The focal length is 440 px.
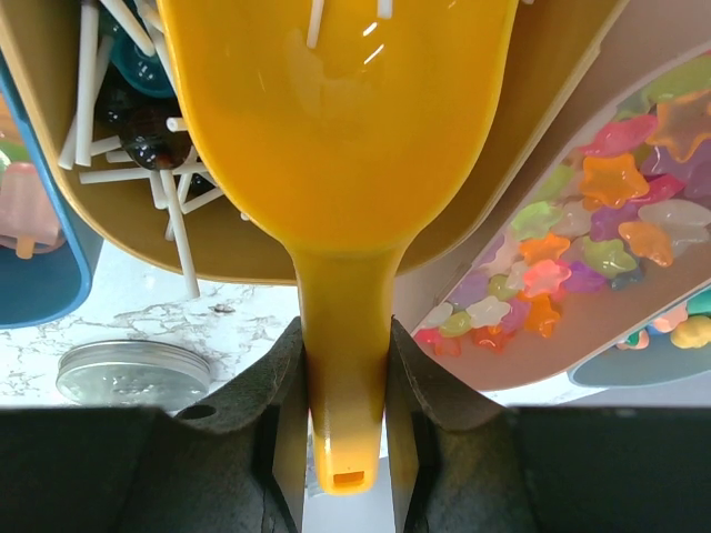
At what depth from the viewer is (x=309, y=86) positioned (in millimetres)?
79

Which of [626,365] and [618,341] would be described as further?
[626,365]

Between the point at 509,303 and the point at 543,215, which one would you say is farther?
the point at 509,303

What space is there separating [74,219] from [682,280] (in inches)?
8.05

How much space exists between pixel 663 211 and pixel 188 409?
16.6 centimetres

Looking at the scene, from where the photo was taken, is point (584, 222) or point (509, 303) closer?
point (584, 222)

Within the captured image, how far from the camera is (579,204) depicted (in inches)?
6.57

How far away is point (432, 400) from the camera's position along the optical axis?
78 millimetres

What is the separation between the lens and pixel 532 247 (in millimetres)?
185

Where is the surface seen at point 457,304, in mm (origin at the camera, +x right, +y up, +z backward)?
(50, -18, -212)

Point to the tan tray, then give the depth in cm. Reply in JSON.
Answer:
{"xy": [122, 240], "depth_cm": 10.7}

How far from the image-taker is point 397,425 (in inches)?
4.07

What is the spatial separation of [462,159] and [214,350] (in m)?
0.212

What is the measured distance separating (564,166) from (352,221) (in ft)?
0.341

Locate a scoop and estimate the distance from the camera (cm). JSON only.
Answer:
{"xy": [339, 134], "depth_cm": 8.3}

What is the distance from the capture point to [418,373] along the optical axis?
9.3cm

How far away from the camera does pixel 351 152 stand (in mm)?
84

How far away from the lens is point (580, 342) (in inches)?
8.23

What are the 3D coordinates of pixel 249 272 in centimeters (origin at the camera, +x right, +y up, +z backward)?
(-3.1, -0.1, -12.7)
